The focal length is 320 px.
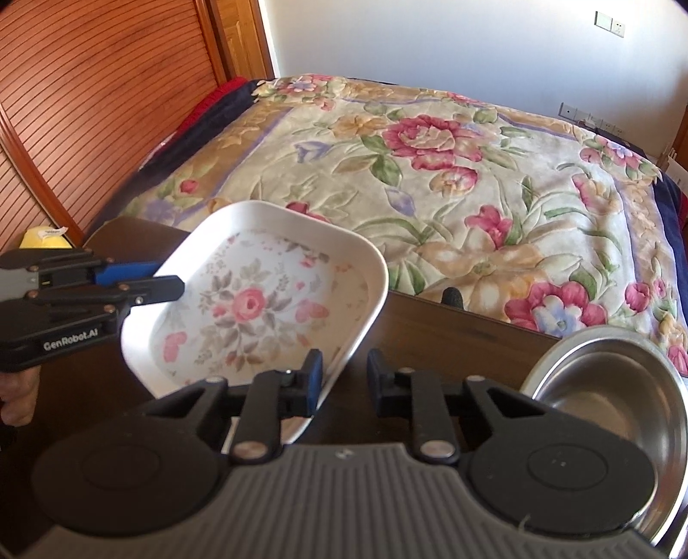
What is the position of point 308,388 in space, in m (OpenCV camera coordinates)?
(-0.012, 0.032, 0.090)

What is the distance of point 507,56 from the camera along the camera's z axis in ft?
3.553

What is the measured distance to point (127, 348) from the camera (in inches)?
5.76

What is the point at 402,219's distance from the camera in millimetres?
560

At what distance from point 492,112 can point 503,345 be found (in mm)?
897

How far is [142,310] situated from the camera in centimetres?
15.4

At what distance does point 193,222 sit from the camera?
573 mm

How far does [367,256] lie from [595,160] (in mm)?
889

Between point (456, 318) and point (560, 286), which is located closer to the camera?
point (456, 318)

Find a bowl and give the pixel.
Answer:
[611, 387]

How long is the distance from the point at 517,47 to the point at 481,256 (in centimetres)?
131.4

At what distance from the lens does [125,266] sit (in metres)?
0.172

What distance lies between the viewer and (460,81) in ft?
4.292

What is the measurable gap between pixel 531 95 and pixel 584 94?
0.296 meters

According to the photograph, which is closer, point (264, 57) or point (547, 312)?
point (547, 312)

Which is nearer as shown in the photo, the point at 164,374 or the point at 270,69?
the point at 164,374

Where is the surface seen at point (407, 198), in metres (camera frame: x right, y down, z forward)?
(0.115, -0.163, 0.589)

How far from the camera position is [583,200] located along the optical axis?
0.559 meters
